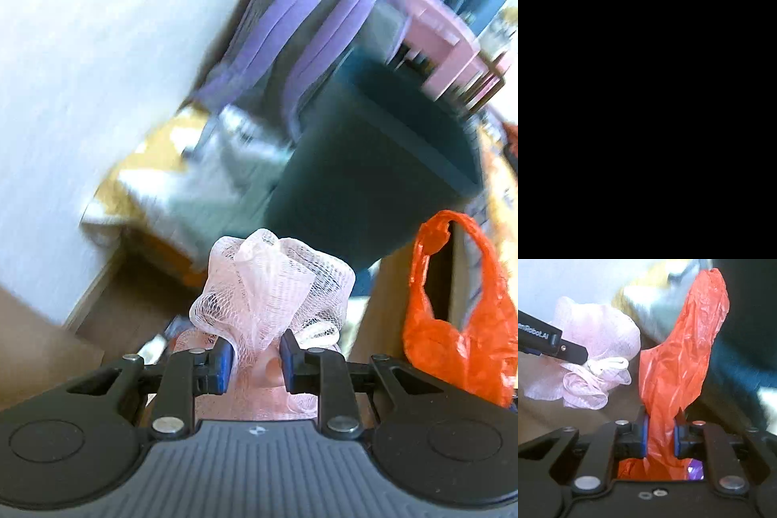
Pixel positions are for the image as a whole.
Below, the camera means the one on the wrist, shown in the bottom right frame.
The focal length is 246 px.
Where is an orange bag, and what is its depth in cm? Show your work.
Pixel: (683, 355)
Edges: (638, 367), (703, 382)
Size in the image = sqrt((703 - 638)**2 + (382 - 367)**2) = 67 px
Actual size ~ 3.7 cm
Depth = focal length * actual size / size in the image = 246 * 3.7 / 67 = 13.6 cm
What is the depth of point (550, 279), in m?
0.48
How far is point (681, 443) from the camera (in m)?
0.09
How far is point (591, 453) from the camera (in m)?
0.07
